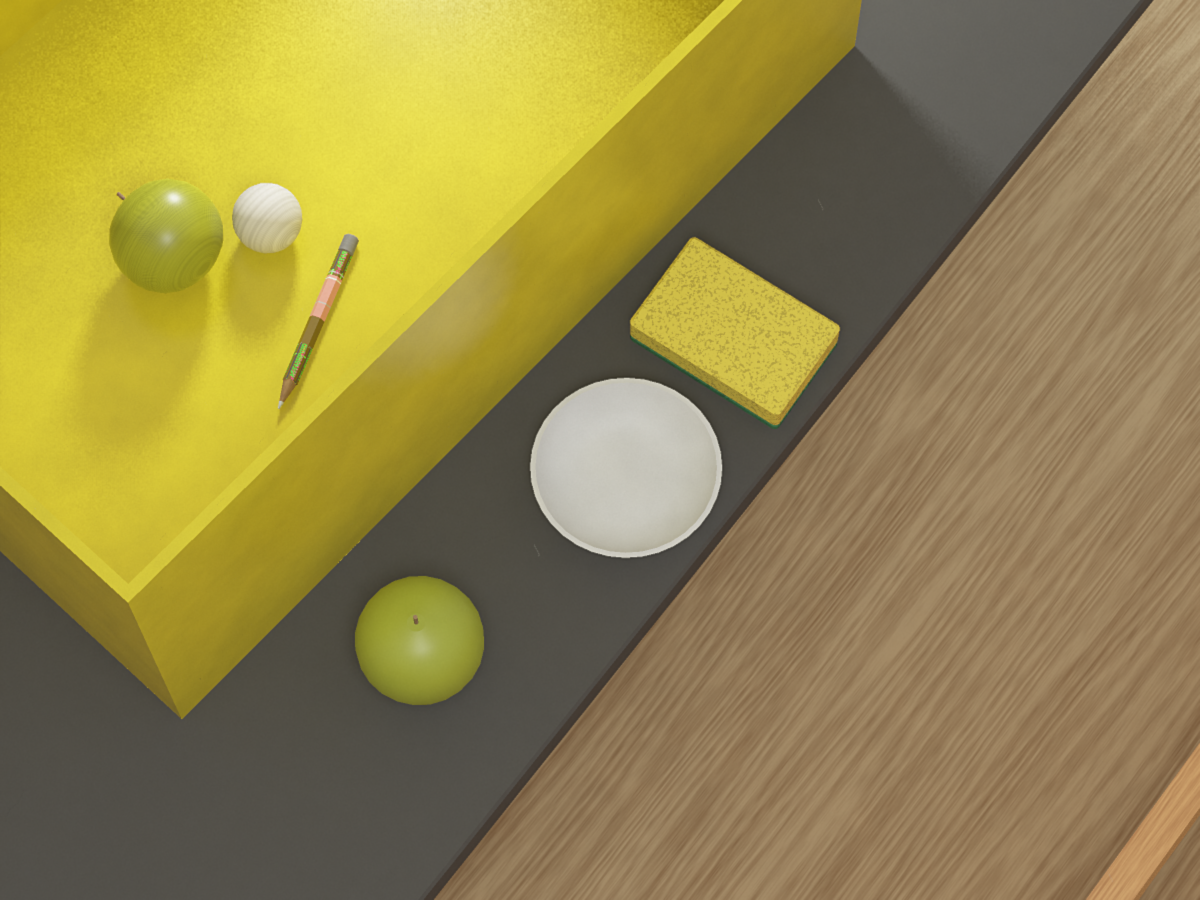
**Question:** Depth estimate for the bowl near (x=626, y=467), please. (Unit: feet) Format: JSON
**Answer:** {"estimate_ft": 6.2}

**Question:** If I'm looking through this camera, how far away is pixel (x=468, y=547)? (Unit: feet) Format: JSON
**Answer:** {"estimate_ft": 6.2}

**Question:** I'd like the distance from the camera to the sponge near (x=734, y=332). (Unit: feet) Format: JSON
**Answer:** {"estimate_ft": 6.2}

